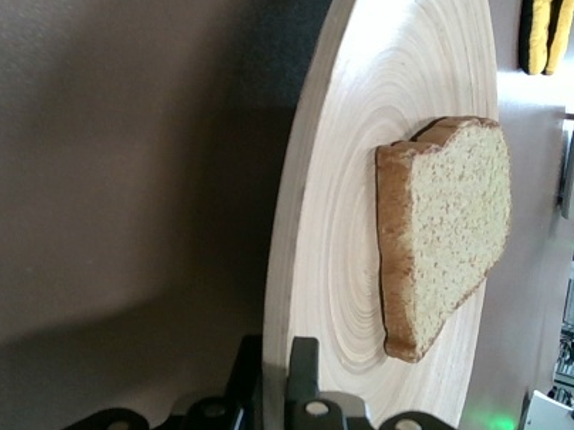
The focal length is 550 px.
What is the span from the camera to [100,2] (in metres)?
0.144

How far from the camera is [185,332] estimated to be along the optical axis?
197 mm

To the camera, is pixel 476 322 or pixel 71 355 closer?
pixel 71 355

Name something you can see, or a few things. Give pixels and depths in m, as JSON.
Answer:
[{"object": "toast", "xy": [443, 233], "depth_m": 0.289}]

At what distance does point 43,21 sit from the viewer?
133mm

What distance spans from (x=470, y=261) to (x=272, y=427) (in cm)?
21.6

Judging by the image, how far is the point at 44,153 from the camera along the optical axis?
0.458 ft

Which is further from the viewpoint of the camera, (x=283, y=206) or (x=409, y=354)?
(x=409, y=354)

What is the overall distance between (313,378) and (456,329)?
24.2 centimetres

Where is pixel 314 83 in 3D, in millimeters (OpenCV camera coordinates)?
(8, -36, 148)

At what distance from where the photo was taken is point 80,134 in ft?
0.483

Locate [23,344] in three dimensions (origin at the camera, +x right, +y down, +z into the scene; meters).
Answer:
(-0.067, 0.033, 0.146)

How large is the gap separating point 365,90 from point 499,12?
1.109 feet

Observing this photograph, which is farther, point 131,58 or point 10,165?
point 131,58

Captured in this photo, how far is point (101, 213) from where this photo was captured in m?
0.158

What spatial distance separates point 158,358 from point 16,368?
51mm

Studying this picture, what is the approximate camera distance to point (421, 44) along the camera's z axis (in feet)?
0.850

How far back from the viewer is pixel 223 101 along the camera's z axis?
192 millimetres
